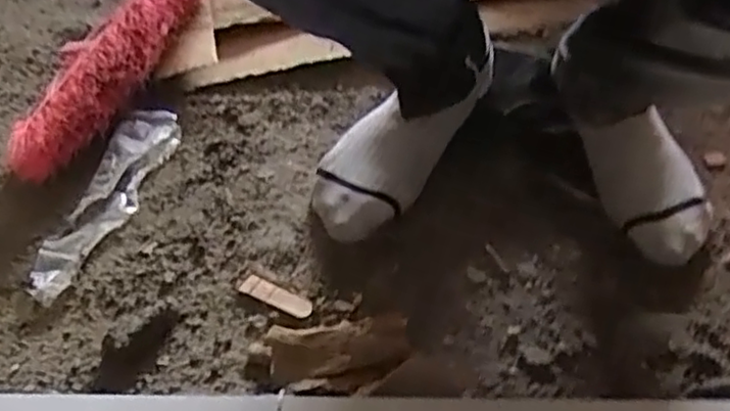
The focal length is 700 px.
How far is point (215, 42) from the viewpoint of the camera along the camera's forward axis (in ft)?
2.898

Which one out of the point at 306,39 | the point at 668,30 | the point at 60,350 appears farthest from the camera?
the point at 306,39

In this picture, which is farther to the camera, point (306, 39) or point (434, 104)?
point (306, 39)

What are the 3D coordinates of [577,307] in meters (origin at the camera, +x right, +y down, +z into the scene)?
(0.191, 0.092, 0.634)

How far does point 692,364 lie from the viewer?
590 millimetres

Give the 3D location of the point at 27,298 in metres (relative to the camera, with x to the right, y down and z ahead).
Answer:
(-0.307, 0.084, 0.636)

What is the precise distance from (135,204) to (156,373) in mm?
202

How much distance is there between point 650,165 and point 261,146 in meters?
0.411

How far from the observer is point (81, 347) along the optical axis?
0.603 metres

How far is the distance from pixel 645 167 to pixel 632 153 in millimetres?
20

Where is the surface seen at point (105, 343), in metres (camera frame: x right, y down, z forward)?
(-0.218, 0.115, 0.589)

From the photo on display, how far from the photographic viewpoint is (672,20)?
461 millimetres

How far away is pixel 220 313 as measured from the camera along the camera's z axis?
62.8cm

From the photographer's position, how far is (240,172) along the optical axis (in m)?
0.754

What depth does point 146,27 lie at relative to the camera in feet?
2.616

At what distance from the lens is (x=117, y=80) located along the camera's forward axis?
75.5 centimetres

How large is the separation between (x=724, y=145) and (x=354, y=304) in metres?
0.484

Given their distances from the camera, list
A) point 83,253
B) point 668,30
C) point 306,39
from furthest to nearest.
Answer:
point 306,39 → point 83,253 → point 668,30

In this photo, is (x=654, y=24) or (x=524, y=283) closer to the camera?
(x=654, y=24)

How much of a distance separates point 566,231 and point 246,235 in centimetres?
32.7

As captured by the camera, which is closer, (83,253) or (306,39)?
(83,253)

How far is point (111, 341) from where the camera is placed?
586 mm

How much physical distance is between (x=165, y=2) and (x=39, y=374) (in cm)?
46.3
